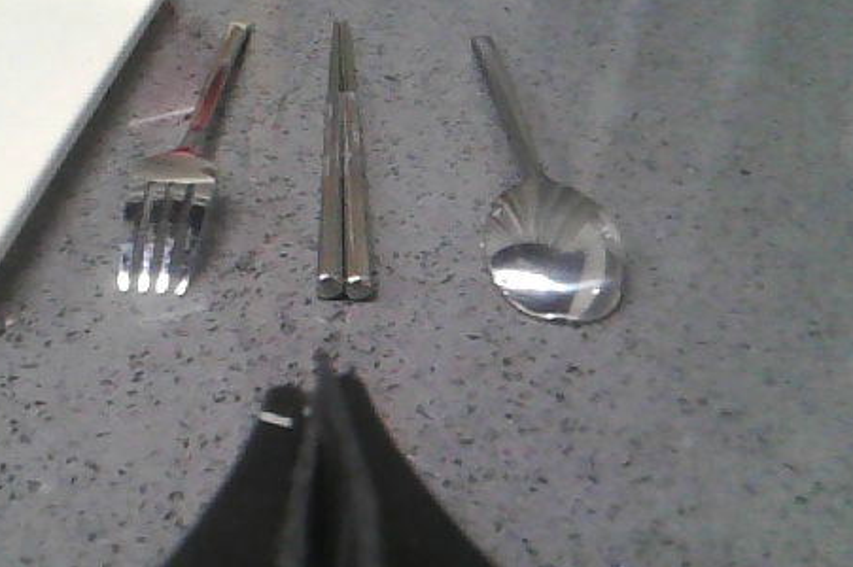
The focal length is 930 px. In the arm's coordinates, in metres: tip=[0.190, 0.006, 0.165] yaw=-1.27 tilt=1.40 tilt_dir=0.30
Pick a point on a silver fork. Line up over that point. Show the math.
Silver fork: at (174, 174)
Going straight down, the gripper lands: below the image
Error right in the image ≈ -0.039 m
Error up in the image ≈ 0.143 m
Image right, in the arm's axes = (cos(yaw), sin(yaw)) = (cos(-1.27), sin(-1.27)) = (0.296, -0.955)
Image up, in the arm's axes = (-sin(yaw), cos(yaw)) = (0.955, 0.296)
Move = error right × image right + error up × image up = -0.039 × (0.296, -0.955) + 0.143 × (0.955, 0.296) = (0.125, 0.080) m
New position = tip + move = (0.190, 0.006) + (0.125, 0.080) = (0.315, 0.086) m
Distance to move = √(0.125² + 0.080²) = 0.148 m
Lined up before moving (within 0.02 m)? 0.148 ≥ 0.02, so no
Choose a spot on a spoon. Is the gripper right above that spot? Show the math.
Spoon: at (545, 210)
Going straight down, the gripper lands: below the image
Error right in the image ≈ 0.065 m
Error up in the image ≈ 0.141 m
Image right, in the arm's axes = (cos(yaw), sin(yaw)) = (cos(-1.27), sin(-1.27)) = (0.296, -0.955)
Image up, in the arm's axes = (-sin(yaw), cos(yaw)) = (0.955, 0.296)
Move = error right × image right + error up × image up = 0.065 × (0.296, -0.955) + 0.141 × (0.955, 0.296) = (0.154, -0.020) m
New position = tip + move = (0.190, 0.006) + (0.154, -0.020) = (0.344, -0.014) m
Distance to move = √(0.154² + (-0.020)²) = 0.155 m
Lined up (within 0.02 m)? 0.155 ≥ 0.02, so no
